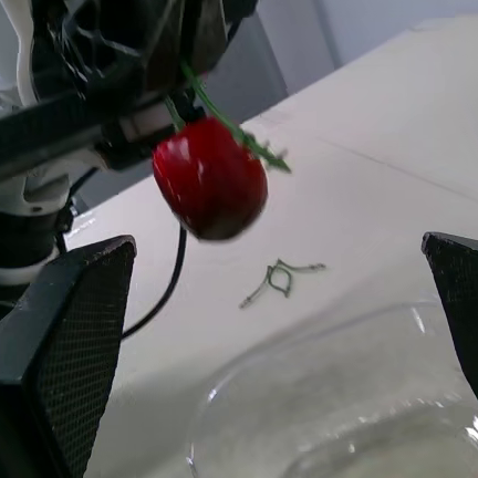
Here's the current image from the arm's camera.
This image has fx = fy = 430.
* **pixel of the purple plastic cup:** purple plastic cup not visible
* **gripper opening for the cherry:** 0.9 inches
